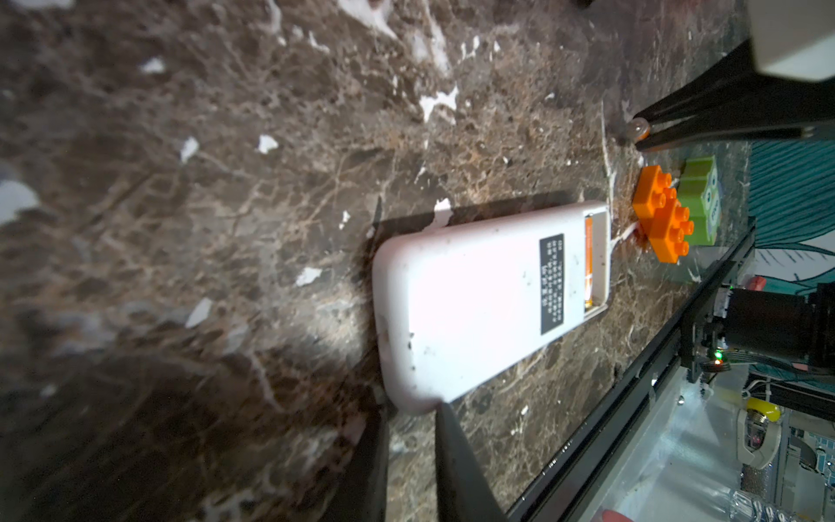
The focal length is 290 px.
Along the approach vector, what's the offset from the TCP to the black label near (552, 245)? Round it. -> Approximately 0.04 m
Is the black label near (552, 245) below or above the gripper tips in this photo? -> Above
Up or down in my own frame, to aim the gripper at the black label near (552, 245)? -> Up
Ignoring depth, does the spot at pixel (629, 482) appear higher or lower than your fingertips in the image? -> Lower
